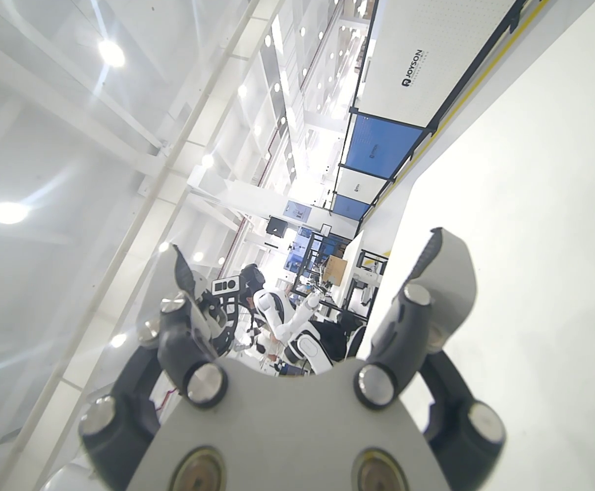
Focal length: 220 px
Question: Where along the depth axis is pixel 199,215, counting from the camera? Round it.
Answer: Looks like 4.3 m.

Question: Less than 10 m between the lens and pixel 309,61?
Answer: Yes

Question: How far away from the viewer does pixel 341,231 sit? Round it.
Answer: Depth: 5.2 m.

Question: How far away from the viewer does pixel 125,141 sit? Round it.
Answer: Pixel 125,141 sits about 2.9 m away.

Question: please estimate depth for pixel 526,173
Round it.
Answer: It's roughly 0.2 m from the lens.

